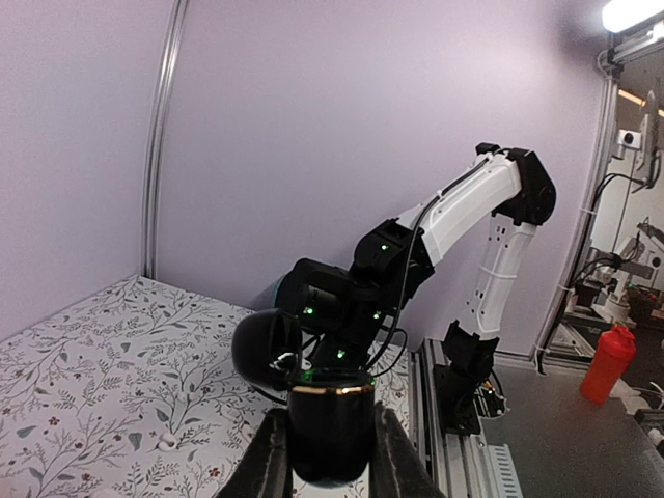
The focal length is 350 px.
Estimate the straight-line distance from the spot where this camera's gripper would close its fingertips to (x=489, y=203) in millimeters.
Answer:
390

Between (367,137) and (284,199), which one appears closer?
(367,137)

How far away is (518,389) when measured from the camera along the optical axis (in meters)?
0.619

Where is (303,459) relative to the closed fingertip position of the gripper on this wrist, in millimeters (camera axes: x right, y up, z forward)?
(-7, -1, -17)

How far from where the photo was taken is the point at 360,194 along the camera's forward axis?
0.741 meters

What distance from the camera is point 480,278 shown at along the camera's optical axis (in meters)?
0.506

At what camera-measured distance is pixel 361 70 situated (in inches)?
26.77

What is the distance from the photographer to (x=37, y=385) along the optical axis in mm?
383

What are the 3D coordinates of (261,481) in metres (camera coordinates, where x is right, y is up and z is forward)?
(-0.014, -0.051, 0.063)

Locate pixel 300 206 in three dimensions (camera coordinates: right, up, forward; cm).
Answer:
(-6.3, 8.2, 77.3)

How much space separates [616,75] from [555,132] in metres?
0.213

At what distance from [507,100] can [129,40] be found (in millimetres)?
824

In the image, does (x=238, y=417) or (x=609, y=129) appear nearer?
(x=238, y=417)

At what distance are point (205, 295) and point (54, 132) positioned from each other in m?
0.543

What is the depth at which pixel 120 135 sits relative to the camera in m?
0.677

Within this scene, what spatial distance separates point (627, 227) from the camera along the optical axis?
611 millimetres

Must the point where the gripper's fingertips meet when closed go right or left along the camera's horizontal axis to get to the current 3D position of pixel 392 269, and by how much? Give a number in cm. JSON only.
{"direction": "right", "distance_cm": 6.7}

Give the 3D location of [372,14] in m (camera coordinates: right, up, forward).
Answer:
(0.094, 0.494, 0.645)

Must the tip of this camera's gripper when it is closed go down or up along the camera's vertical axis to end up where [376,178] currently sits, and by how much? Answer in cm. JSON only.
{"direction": "up", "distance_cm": 18.9}

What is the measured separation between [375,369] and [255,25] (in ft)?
2.584

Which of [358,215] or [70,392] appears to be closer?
[70,392]

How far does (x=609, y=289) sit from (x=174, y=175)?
1531 millimetres

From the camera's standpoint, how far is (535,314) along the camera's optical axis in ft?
2.363

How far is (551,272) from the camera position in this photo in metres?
0.693

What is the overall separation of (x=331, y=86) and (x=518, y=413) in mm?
752
